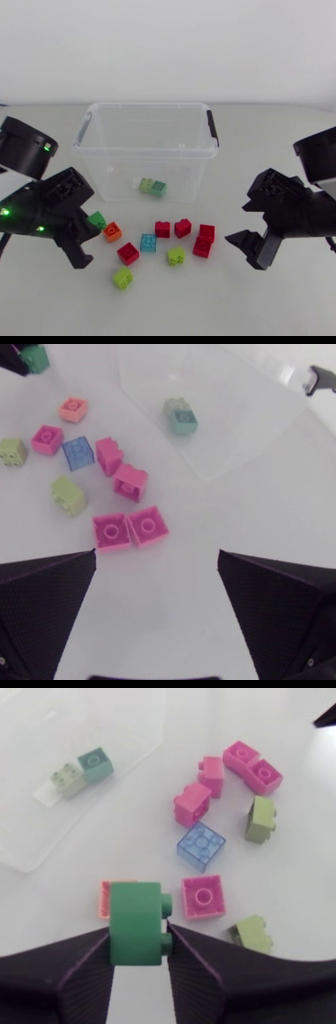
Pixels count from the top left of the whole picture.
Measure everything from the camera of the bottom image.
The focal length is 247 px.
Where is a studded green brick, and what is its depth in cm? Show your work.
Location: (134, 910)
Edge pixels: (140, 882), (140, 965)
Apparent span = 965 - 882 = 83 px
Real span ≈ 3.4 cm
Depth = focal length · real span / apparent span = 247 · 3.4 / 83 = 10.1 cm
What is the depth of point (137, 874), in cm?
22.1
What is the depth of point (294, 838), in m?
0.213
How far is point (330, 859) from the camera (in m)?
0.199
